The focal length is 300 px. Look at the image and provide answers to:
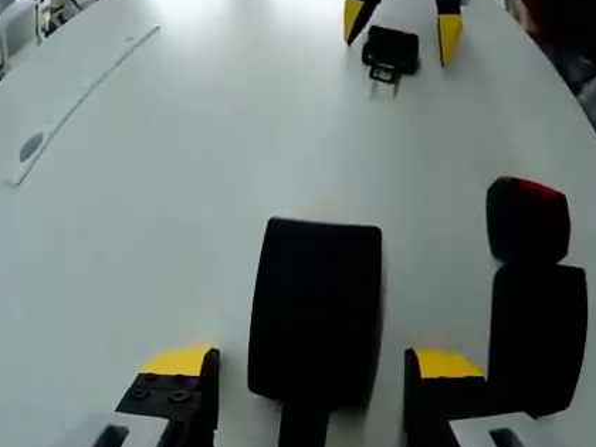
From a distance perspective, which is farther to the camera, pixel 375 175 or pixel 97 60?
pixel 97 60

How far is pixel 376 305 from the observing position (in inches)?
4.43

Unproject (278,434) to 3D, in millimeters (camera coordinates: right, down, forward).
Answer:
(-9, 95, 111)

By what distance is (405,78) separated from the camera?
22.7 cm

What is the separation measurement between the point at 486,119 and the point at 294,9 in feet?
0.911

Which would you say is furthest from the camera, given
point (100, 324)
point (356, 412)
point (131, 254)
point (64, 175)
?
point (64, 175)

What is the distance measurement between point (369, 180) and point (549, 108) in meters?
0.234

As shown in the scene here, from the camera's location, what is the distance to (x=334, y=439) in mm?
109

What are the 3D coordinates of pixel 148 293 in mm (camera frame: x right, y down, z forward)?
(-82, 39, 148)

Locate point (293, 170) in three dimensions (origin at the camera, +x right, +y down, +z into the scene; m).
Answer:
(-0.003, -0.032, 0.182)

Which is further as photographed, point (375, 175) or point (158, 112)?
point (158, 112)

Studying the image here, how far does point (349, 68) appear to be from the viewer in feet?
0.772

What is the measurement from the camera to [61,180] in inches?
7.69

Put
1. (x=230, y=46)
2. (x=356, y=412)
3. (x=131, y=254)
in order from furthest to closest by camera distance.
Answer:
(x=230, y=46) → (x=131, y=254) → (x=356, y=412)

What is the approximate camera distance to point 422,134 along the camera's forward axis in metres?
0.193

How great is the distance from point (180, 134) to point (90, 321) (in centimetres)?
14.6

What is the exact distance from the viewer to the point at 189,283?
0.150 metres

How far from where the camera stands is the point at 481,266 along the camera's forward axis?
14.3 cm

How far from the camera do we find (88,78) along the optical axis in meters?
0.282

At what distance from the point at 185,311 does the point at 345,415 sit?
9.3 cm

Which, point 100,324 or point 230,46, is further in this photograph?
point 230,46

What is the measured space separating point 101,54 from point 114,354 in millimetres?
408

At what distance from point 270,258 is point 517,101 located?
27.0cm
